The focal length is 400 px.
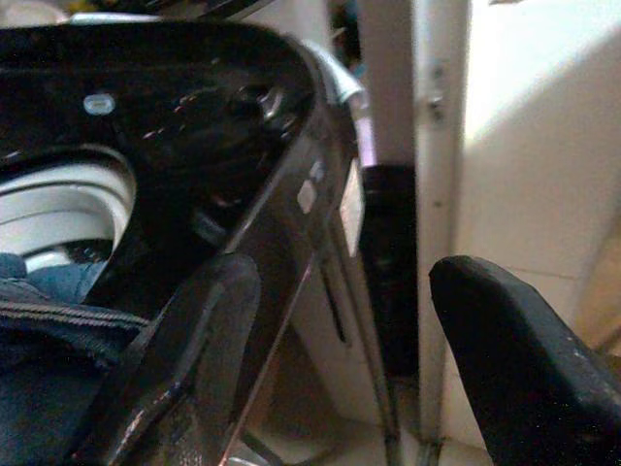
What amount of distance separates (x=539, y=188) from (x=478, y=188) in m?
0.054

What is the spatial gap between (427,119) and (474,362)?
1.079 feet

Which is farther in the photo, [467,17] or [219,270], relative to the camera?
[467,17]

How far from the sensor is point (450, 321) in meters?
0.098

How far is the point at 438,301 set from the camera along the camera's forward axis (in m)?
0.106

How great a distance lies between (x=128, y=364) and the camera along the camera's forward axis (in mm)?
64

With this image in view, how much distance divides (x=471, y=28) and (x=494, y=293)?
28.2cm

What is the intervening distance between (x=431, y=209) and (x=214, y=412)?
409 millimetres

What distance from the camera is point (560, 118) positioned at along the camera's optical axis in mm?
323

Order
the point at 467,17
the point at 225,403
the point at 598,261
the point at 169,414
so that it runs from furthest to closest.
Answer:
the point at 598,261
the point at 467,17
the point at 225,403
the point at 169,414

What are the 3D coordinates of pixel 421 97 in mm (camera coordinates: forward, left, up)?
(364, -100, 124)

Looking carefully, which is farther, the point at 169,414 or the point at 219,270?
the point at 219,270

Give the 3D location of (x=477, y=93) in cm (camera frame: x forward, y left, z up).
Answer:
(32.3, -13.5, 11.4)

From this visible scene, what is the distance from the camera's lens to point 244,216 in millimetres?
176

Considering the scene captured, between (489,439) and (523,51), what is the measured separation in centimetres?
30.6

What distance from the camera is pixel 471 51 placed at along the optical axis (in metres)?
0.303

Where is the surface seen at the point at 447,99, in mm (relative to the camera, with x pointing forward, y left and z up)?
(342, -116, 115)

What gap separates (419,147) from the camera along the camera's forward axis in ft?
1.331

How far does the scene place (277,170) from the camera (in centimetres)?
20.0

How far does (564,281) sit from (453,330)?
1.400 feet

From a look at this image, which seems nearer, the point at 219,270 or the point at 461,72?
the point at 219,270

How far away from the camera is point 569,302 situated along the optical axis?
462 millimetres

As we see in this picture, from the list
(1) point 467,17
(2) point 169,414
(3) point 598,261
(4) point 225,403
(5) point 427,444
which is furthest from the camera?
(5) point 427,444
